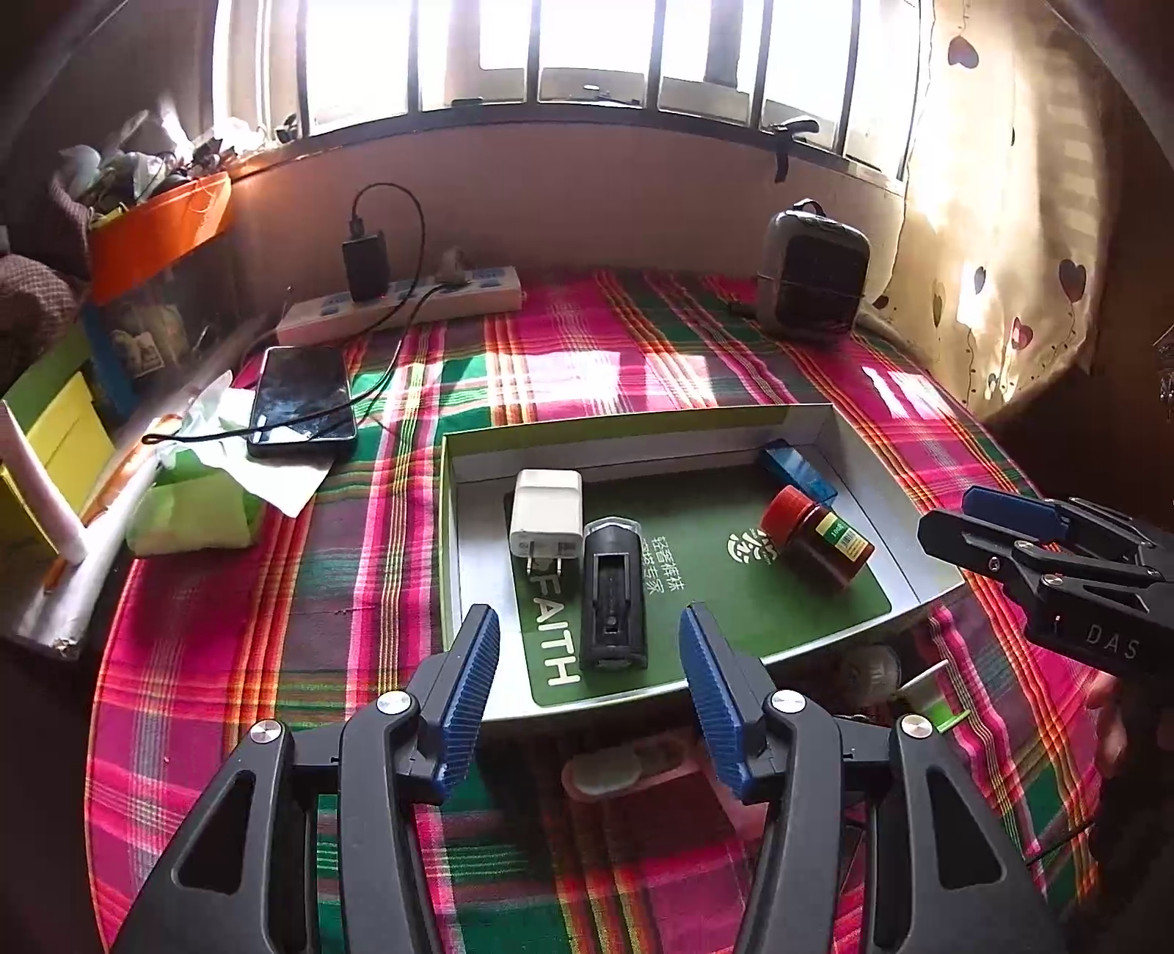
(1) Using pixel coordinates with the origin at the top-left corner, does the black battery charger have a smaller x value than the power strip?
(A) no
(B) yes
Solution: A
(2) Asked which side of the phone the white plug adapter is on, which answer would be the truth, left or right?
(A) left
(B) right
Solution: B
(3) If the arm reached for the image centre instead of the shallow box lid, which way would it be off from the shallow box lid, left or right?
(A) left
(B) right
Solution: A
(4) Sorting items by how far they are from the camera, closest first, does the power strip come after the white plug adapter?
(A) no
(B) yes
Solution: B
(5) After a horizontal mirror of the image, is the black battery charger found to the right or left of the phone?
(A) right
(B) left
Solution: B
